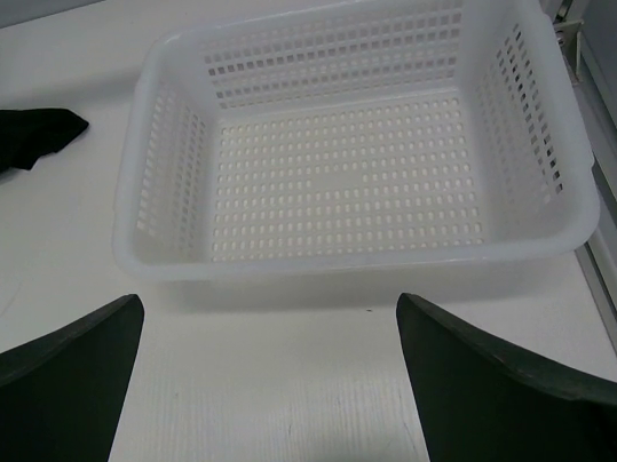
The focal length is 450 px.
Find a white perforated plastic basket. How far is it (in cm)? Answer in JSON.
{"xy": [401, 128], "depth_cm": 45.4}
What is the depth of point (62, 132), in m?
0.550
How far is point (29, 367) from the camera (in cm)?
8.7
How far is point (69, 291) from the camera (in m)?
0.472
